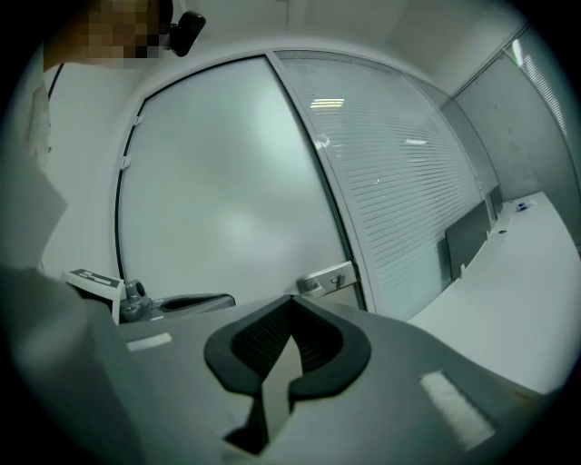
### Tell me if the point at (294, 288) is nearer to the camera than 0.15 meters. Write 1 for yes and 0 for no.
0

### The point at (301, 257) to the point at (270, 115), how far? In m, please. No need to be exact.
0.53

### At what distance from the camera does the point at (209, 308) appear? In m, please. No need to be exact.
0.11

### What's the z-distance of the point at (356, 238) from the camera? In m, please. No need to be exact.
0.38

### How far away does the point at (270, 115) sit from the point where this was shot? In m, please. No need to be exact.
0.44

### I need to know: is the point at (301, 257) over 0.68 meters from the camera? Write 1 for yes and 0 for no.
0

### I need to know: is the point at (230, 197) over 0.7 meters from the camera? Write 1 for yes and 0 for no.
0

